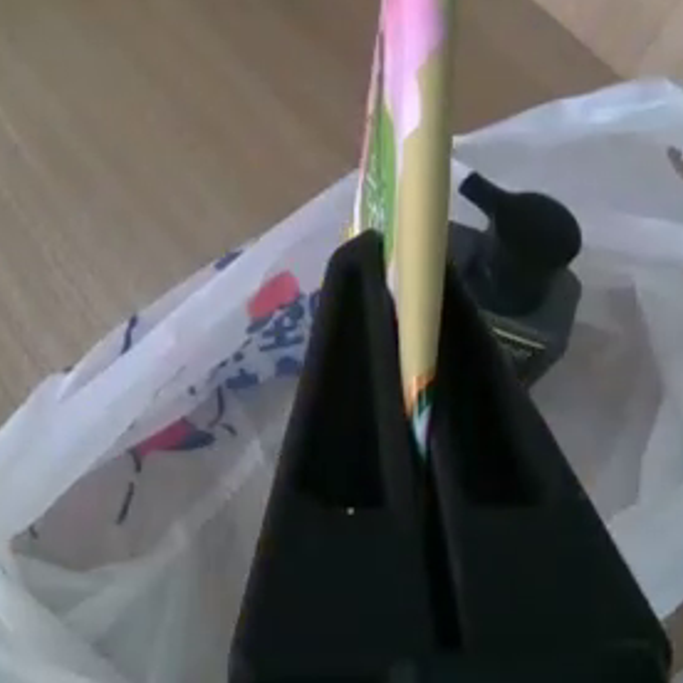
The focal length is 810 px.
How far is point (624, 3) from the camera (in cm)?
46.2
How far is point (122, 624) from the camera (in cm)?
31.6
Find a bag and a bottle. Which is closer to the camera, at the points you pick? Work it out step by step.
Bag: at (30, 605), depth ~ 30.4 cm
Bottle: at (513, 256), depth ~ 26.8 cm
Depths: 26.8 < 30.4
Answer: bottle
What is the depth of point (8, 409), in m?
0.33
